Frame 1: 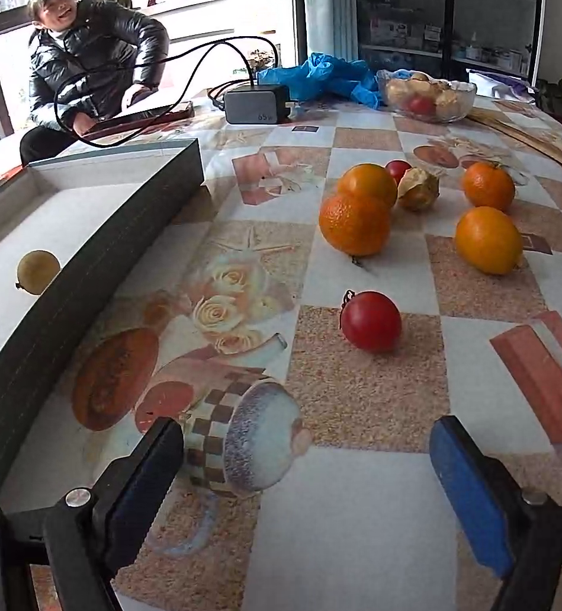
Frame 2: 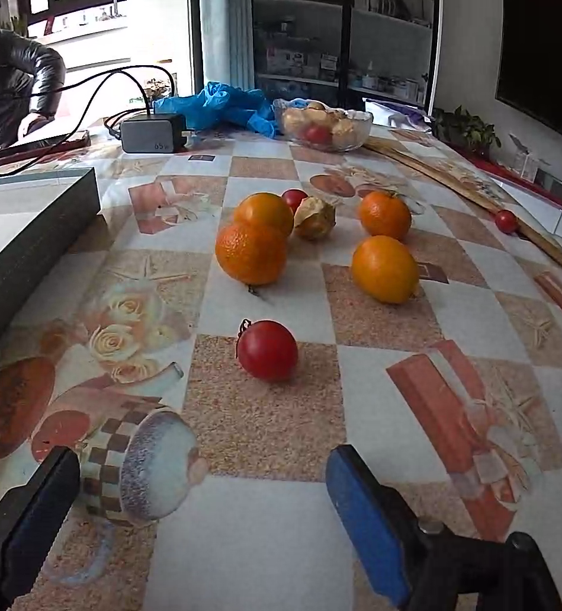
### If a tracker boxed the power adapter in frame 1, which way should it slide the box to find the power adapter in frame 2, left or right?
left

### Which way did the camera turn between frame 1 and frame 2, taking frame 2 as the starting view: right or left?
left

